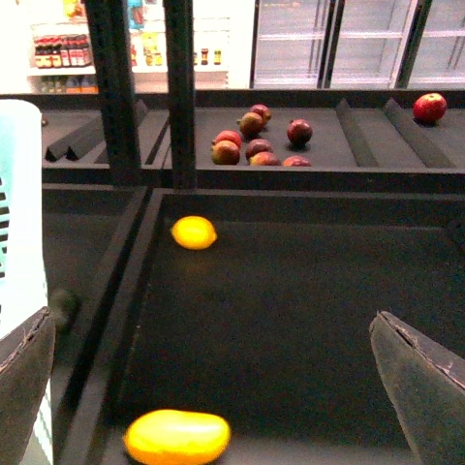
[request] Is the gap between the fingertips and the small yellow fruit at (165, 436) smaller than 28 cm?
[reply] no
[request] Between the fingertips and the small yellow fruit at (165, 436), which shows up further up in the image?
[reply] the fingertips
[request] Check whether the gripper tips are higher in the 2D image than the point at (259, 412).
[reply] yes
